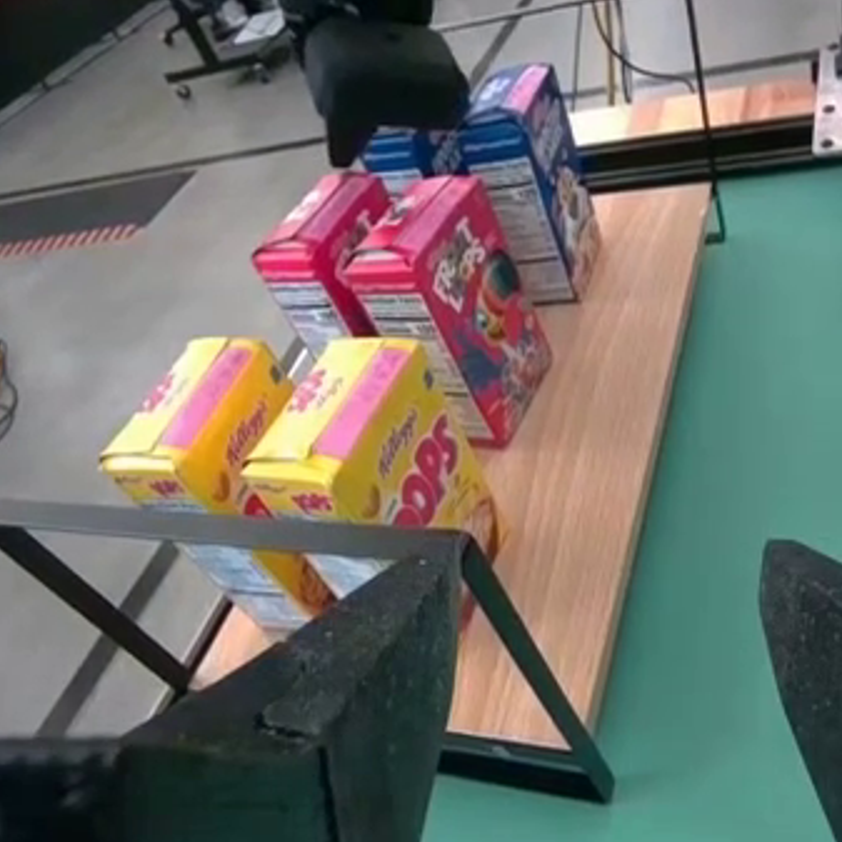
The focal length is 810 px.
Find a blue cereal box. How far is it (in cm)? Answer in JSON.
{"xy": [518, 148], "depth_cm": 43.2}
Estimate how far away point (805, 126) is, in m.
0.631
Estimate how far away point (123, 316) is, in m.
2.653
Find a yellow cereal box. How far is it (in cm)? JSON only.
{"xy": [173, 458], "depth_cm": 29.8}
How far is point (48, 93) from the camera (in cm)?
493.2
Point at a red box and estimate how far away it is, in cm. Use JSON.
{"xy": [428, 273], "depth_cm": 36.1}
